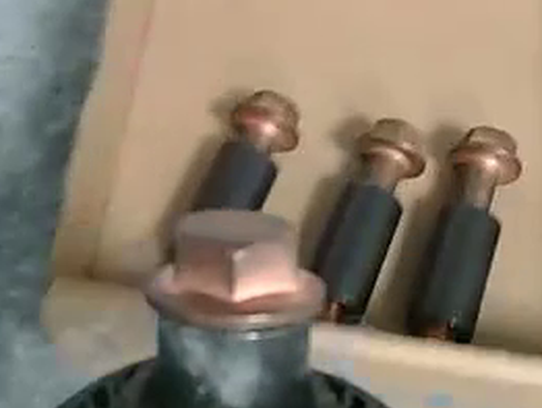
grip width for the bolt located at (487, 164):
20 mm.
